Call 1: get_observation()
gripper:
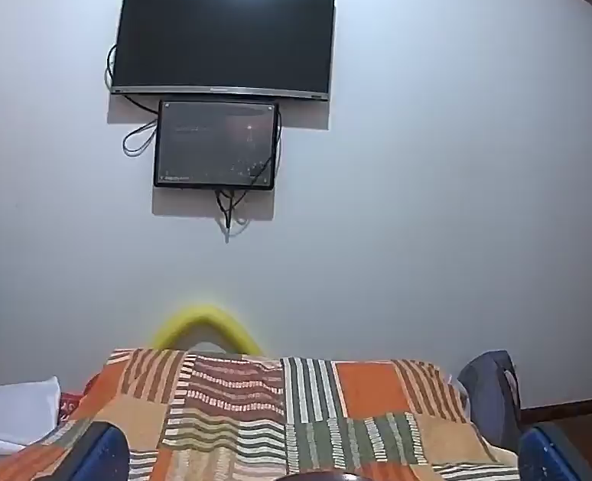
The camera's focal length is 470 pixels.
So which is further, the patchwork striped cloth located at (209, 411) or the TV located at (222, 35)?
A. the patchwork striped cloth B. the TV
B. the TV
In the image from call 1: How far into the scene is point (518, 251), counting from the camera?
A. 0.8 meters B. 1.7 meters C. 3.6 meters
B. 1.7 meters
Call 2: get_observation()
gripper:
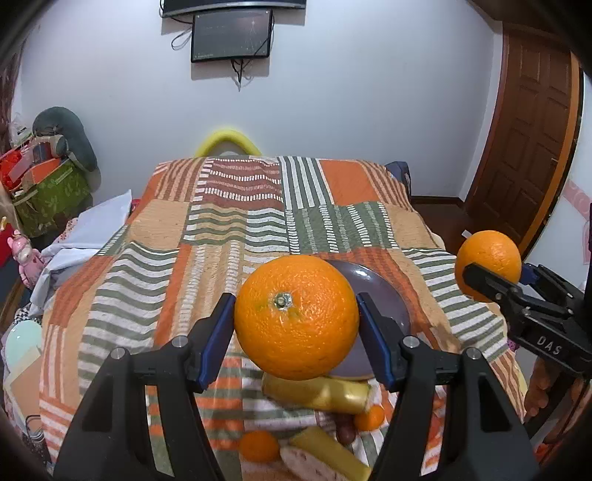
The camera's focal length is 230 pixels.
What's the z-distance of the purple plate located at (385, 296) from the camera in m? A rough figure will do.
0.3 meters
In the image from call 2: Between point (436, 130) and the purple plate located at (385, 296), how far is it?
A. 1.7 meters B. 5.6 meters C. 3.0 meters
A. 1.7 meters
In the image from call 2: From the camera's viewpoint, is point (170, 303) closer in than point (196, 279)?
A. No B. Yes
B. Yes
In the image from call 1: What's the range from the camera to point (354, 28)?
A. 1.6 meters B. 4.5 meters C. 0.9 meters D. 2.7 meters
A. 1.6 meters
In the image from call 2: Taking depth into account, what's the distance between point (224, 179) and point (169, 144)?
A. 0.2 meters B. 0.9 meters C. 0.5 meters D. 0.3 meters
B. 0.9 meters
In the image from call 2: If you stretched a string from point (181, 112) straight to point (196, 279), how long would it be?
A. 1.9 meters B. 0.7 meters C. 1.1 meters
C. 1.1 meters
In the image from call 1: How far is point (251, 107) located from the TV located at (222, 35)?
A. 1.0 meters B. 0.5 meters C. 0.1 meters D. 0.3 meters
D. 0.3 meters
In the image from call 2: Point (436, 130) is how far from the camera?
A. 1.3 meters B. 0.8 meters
A. 1.3 meters
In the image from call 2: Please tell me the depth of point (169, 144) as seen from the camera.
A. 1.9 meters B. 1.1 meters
B. 1.1 meters
